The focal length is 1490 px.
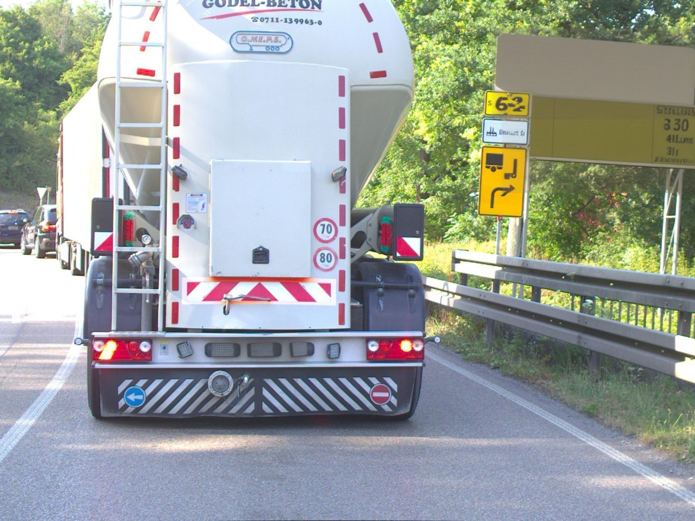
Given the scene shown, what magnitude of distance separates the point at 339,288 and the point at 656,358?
2.70 m

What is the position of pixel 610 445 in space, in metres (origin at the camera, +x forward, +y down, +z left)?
(10.53, 1.30, -1.86)

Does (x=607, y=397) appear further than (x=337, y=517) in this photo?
Yes

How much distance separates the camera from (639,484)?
8.91m

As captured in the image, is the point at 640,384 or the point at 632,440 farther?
the point at 640,384

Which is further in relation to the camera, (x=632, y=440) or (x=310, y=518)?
(x=632, y=440)

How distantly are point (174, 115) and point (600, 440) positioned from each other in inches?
153

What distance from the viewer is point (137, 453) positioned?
32.4ft

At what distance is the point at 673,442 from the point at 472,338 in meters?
7.76

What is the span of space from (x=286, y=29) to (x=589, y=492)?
13.9ft

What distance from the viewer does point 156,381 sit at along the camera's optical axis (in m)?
10.7

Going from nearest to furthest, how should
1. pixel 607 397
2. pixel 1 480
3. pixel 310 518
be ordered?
1. pixel 310 518
2. pixel 1 480
3. pixel 607 397

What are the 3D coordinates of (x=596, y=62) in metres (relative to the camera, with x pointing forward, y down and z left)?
(21.44, -2.82, -3.58)

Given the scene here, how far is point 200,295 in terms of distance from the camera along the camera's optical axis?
1072 centimetres

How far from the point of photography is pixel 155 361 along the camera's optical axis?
34.9 feet

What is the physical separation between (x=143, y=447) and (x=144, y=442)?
118 millimetres

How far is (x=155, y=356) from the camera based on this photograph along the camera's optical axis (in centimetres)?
1067

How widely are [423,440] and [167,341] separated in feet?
6.46

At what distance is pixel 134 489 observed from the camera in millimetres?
8507

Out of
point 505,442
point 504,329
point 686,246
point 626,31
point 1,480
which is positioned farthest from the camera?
point 686,246

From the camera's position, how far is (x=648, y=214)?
31334mm

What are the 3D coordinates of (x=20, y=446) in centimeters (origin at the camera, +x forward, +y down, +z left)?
(985, 123, 217)

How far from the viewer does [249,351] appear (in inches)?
424
